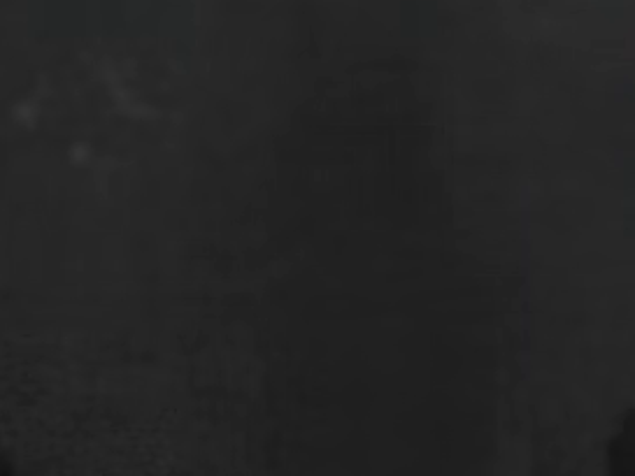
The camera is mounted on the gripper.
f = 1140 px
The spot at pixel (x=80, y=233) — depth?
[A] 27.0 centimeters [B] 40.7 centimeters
[B]
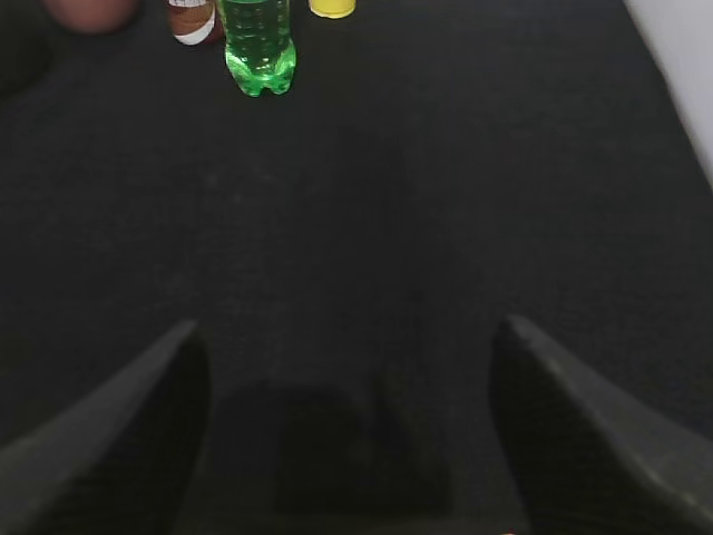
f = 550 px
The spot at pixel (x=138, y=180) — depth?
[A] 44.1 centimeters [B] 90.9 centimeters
[A]
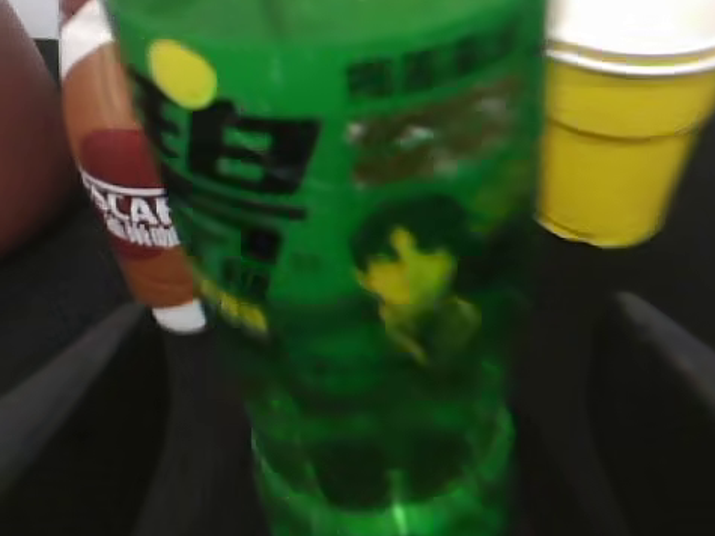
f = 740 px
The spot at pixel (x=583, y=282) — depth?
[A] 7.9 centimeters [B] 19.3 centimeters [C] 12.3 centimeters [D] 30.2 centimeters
[B]
